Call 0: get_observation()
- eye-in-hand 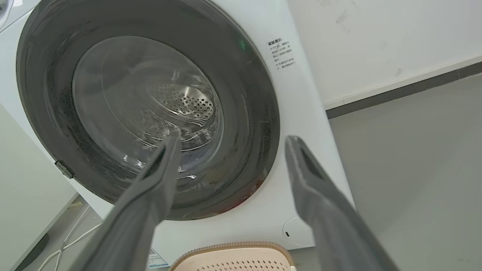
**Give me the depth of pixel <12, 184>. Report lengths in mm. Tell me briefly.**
1119 millimetres from the camera.

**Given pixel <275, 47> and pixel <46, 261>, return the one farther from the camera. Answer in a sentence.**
Pixel <46, 261> is farther.

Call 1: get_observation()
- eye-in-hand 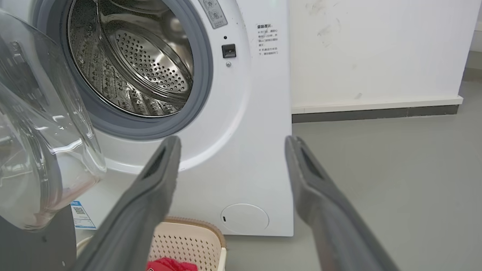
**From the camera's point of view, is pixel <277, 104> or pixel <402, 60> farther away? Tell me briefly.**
Looks like pixel <402, 60>.

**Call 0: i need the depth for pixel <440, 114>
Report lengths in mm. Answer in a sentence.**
The camera is 887 millimetres from pixel <440, 114>.

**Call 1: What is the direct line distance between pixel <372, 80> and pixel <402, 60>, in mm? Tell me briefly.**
roughly 121 millimetres

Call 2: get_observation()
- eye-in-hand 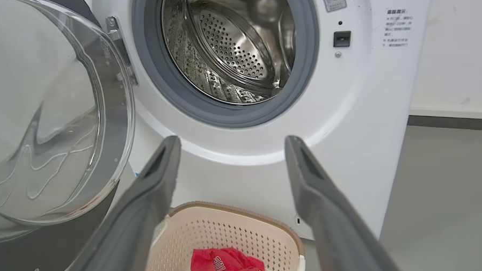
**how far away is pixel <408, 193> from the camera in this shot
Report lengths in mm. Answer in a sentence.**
Pixel <408, 193> sits about 757 millimetres away.

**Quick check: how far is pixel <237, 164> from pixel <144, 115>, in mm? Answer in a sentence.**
I'd say 237 millimetres.

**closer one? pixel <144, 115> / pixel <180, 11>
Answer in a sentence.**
Pixel <144, 115> is in front.

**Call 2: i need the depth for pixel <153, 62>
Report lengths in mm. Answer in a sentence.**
It's roughly 523 millimetres from the lens.

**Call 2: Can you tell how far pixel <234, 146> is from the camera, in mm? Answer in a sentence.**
I'd say 561 millimetres.

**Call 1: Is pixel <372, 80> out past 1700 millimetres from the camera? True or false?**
False

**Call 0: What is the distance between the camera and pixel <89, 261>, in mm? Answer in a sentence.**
It's about 61 millimetres away.

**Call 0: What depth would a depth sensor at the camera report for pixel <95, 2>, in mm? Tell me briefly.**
About 368 millimetres from the camera.

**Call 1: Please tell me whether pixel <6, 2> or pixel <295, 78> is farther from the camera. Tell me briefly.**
Probably pixel <295, 78>.

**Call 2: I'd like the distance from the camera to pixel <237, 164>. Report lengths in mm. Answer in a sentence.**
I'd estimate 567 millimetres.

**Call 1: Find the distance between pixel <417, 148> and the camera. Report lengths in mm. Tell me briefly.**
Depth: 930 millimetres.

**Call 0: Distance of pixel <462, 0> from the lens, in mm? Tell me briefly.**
855 millimetres.

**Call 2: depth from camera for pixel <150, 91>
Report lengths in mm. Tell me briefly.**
Around 562 millimetres.

